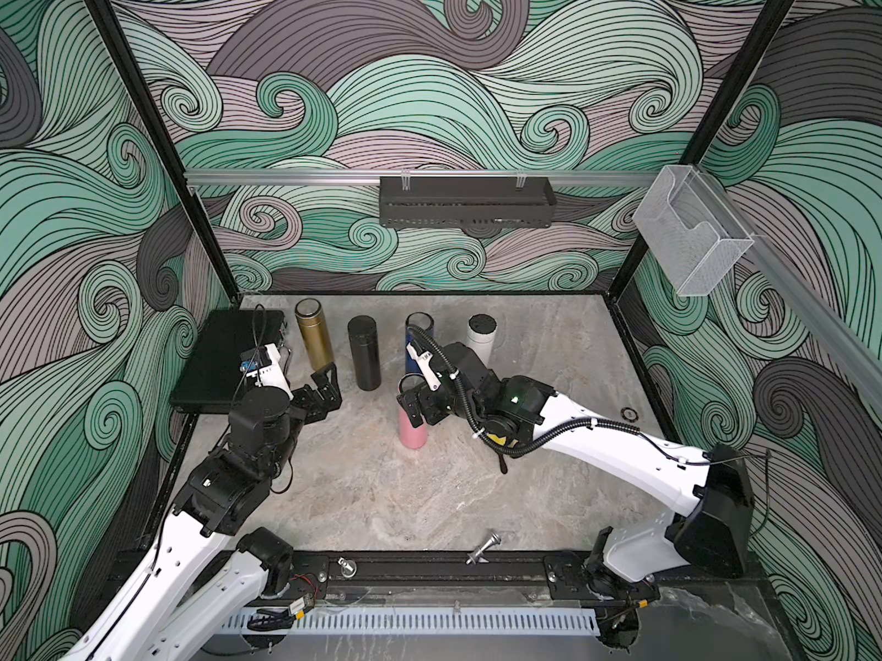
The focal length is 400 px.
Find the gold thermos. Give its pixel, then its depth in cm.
(310, 315), 89.4 cm
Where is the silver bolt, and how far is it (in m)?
(478, 557), 0.773 m
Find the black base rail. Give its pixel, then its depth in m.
(459, 574), 0.761 m
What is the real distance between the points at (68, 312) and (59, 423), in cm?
18.4
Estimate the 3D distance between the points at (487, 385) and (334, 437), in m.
0.497
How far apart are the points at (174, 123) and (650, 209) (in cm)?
113.7
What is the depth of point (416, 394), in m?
0.660
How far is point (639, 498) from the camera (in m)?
0.845
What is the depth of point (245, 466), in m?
0.509
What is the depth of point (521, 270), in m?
1.231
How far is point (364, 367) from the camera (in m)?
0.961
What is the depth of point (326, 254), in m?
1.182
